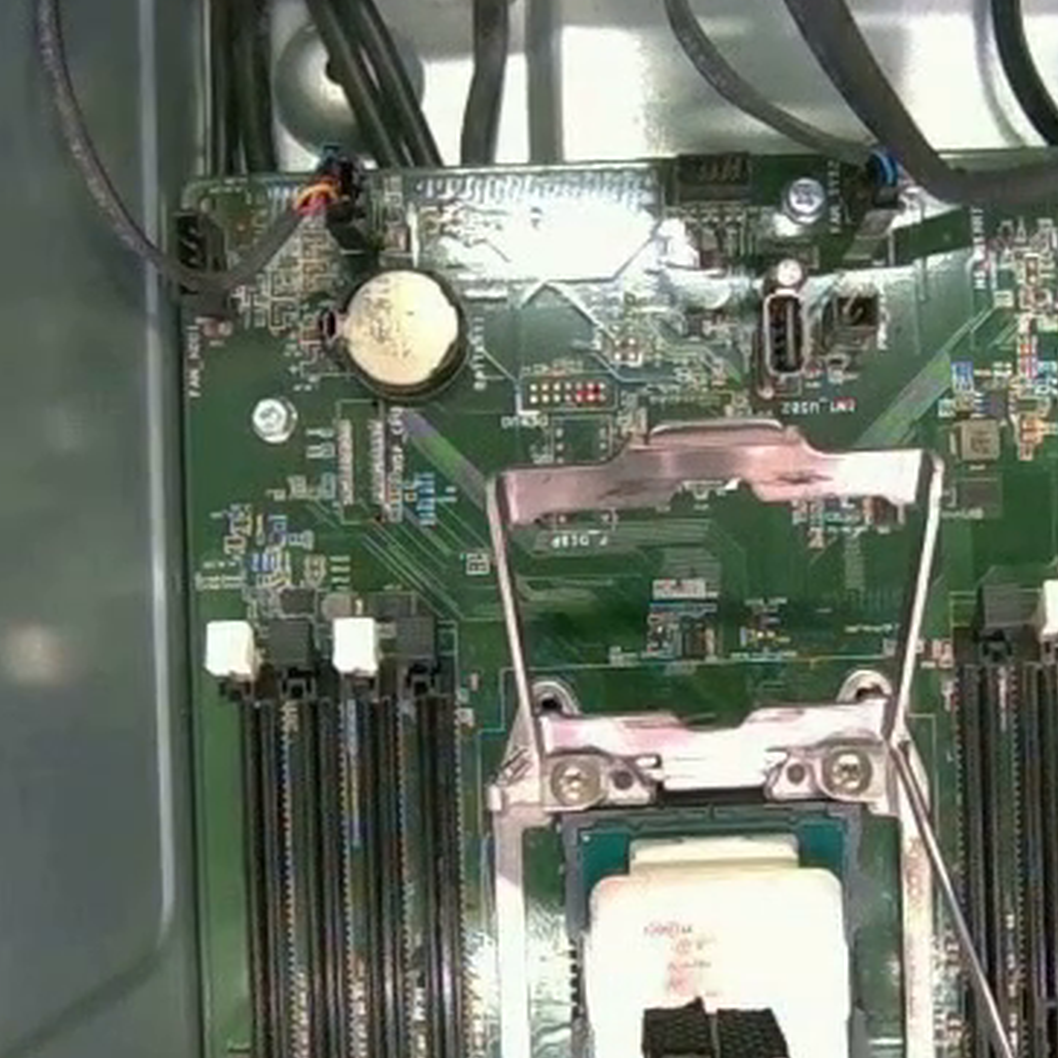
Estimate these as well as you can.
Suppose the camera were aimed squarely at the cpu located at column 721, row 937. Which way, left or right, should it pan to center the coin battery located at column 400, row 327?
A) right
B) left
Answer: B) left
If the cpu located at column 721, row 937 had to be moved to sit on the centre marker, should it go right or left?
A) left
B) right
Answer: A) left
Which would survive longer if the image were gradually cropped from the right: the dark socket located at column 581, row 902 or the coin battery located at column 400, row 327?
A) the coin battery
B) the dark socket
Answer: A) the coin battery
